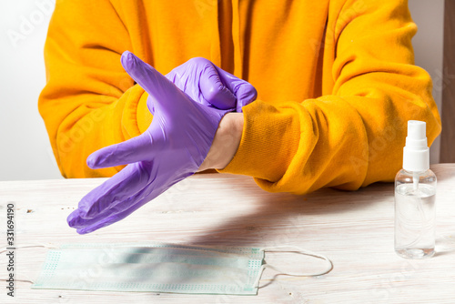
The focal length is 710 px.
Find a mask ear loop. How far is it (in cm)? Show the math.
Location: (289, 273)
Endpoints: (262, 264), (331, 261)
Apparent span = √((331 − 262)² + (264 − 261)²) = 69 px
Actual span ≈ 5.3 cm
Distance from the camera = focal length × actual span / apparent span = 710 × 5.3 / 69 = 54.5 cm
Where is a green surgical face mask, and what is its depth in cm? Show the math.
Location: (155, 268)
Endpoints: (43, 268), (329, 270)
Apparent span = √((329 − 43)² + (270 − 268)²) = 286 px
Actual span ≈ 22.0 cm
Distance from the camera = focal length × actual span / apparent span = 710 × 22.0 / 286 = 54.6 cm
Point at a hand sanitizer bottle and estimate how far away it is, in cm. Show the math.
Location: (415, 197)
Endpoints: (413, 257), (417, 120)
Apparent span = √((417 − 413)² + (257 − 120)²) = 137 px
Actual span ≈ 10.7 cm
Distance from the camera = focal length × actual span / apparent span = 710 × 10.7 / 137 = 55.5 cm
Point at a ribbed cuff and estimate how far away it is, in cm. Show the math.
Location: (266, 142)
Endpoints: (252, 176), (280, 107)
Apparent span = √((280 − 252)² + (176 − 107)²) = 74 px
Actual span ≈ 6.5 cm
Distance from the camera = focal length × actual span / apparent span = 710 × 6.5 / 74 = 62.4 cm
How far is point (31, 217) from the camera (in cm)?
63.8
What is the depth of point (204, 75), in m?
0.656
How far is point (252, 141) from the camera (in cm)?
62.0
